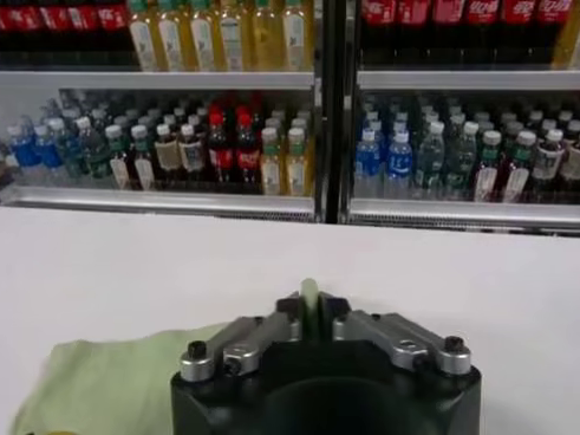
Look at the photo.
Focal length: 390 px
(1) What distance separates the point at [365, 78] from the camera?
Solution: about 0.863m
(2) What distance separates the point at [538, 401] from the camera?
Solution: about 0.173m
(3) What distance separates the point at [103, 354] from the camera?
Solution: about 0.198m
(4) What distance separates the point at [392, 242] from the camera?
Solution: about 0.262m
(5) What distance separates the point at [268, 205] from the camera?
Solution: about 1.054m
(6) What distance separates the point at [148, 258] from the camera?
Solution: about 0.255m
